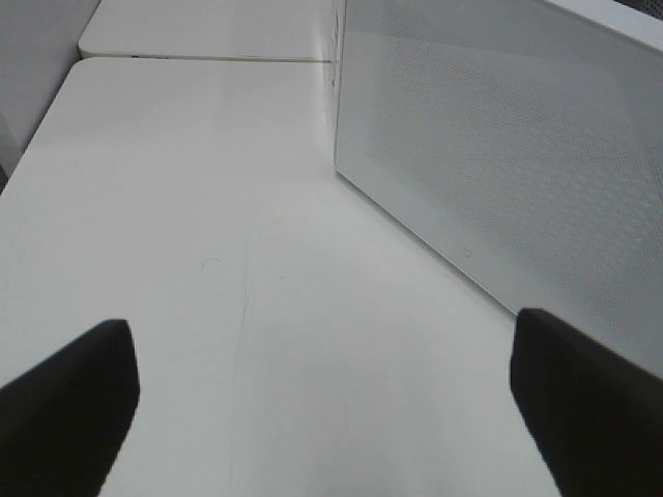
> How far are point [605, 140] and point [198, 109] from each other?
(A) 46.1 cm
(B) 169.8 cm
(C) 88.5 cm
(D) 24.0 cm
A
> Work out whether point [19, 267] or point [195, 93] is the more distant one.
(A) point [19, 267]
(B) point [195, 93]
B
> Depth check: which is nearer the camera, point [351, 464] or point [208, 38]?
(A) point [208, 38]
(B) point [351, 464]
B
